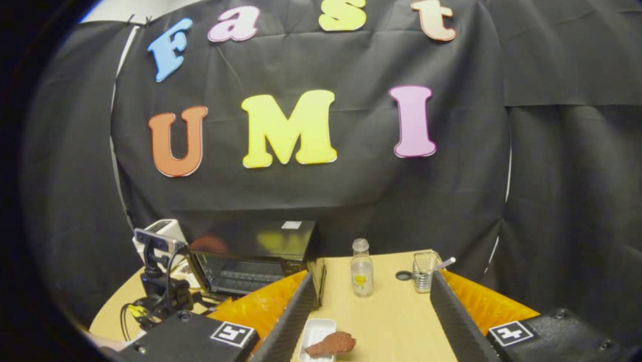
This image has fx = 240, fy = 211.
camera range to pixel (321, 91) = 32 inches.
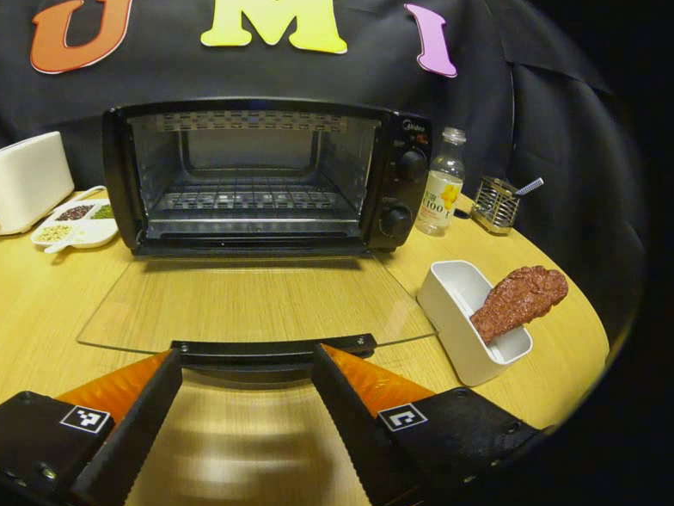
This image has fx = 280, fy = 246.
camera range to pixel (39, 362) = 4 inches.
